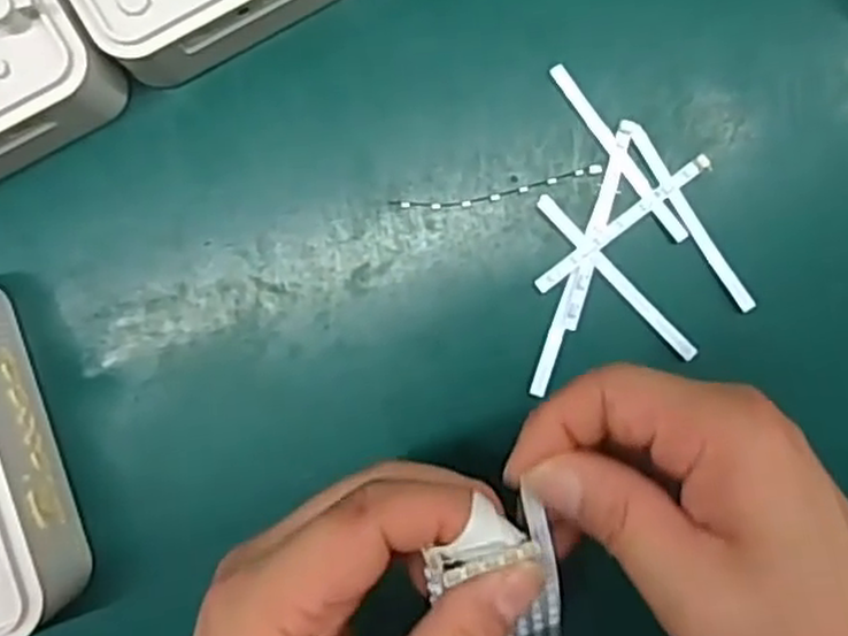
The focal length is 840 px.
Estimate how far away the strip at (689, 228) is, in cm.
35.1
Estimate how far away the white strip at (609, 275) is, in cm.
34.3
